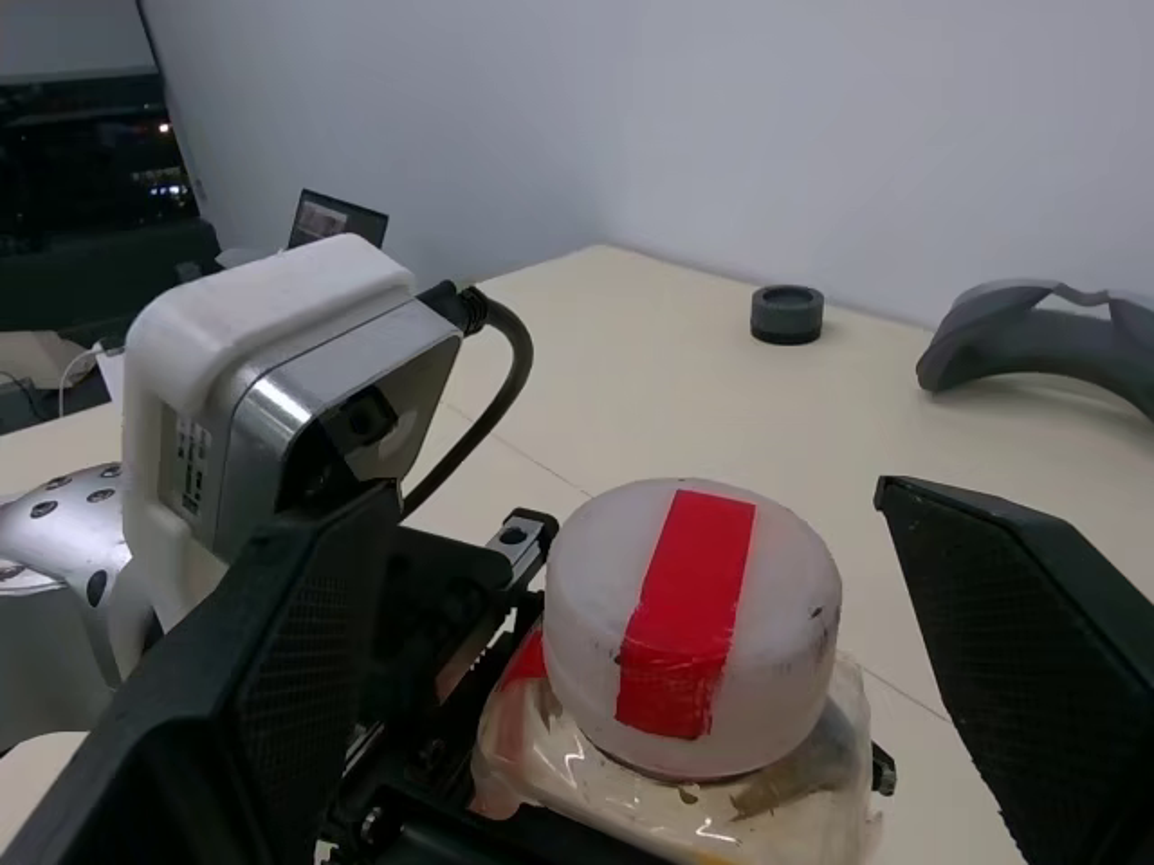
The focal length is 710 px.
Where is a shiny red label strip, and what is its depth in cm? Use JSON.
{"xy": [678, 631], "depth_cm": 7.8}
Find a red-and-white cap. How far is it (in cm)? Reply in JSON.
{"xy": [695, 593], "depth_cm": 8.2}
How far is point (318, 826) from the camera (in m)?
0.072
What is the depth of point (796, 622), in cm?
8.4
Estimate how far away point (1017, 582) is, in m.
0.072
